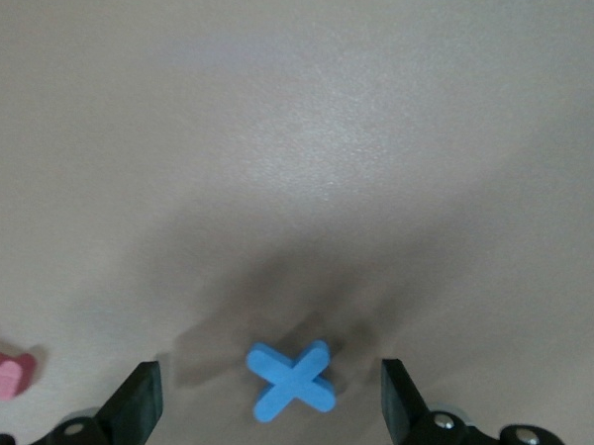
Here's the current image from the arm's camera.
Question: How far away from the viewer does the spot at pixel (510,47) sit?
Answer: It's about 14.0 cm away.

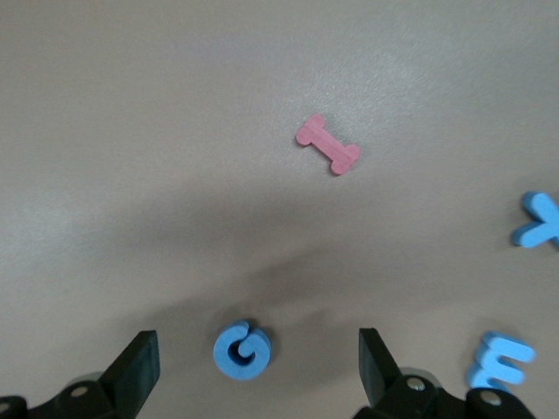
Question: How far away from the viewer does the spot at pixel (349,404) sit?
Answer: It's about 20.1 cm away.

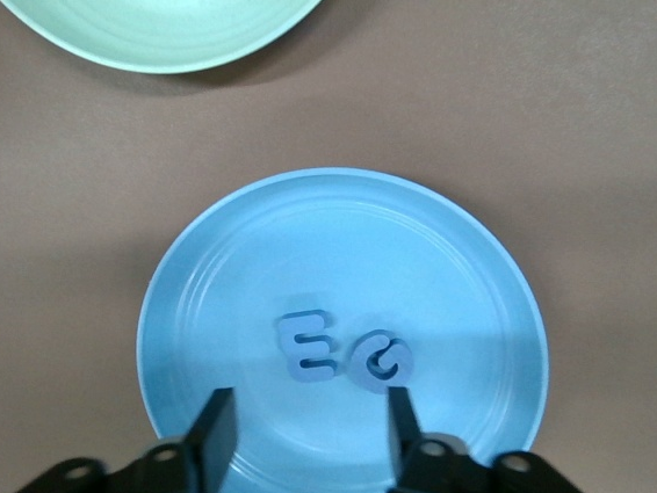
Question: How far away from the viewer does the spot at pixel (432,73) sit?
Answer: It's about 21.0 cm away.

